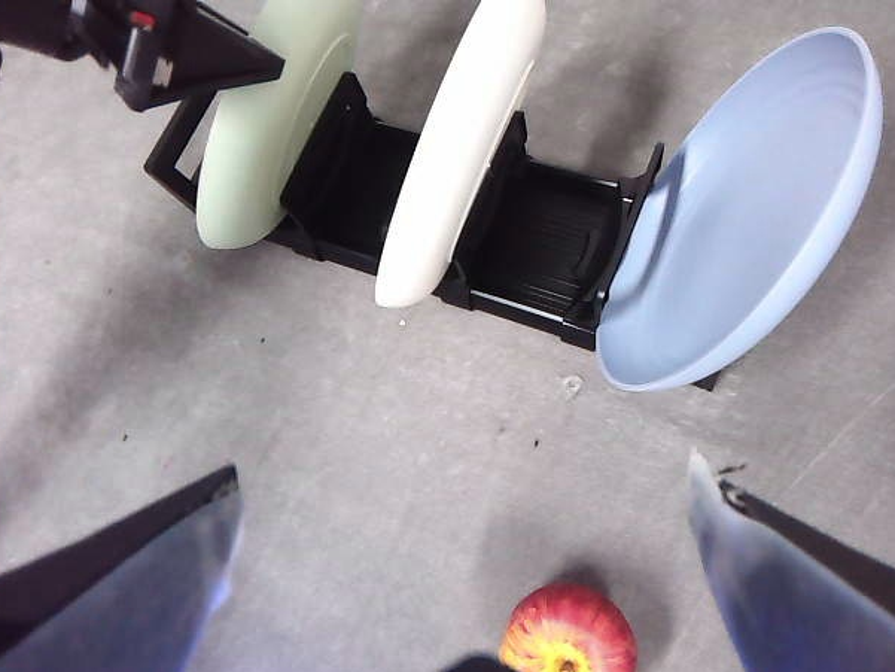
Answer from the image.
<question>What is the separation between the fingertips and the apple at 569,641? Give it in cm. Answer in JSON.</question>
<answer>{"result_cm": 6.1}</answer>
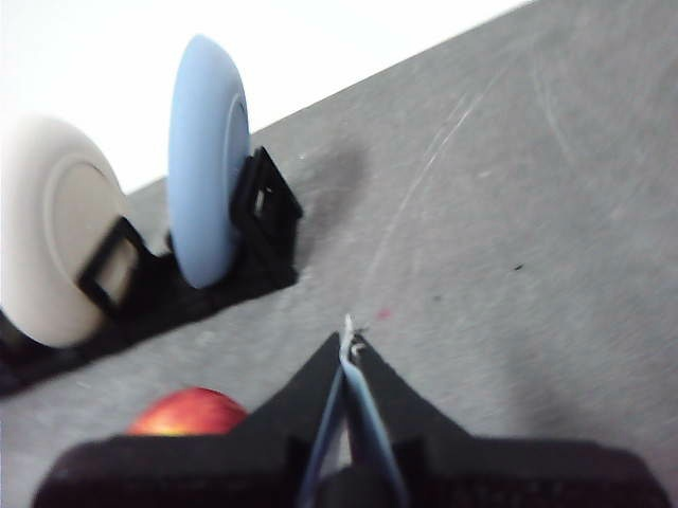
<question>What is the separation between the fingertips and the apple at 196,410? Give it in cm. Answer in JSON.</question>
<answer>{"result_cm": 13.3}</answer>
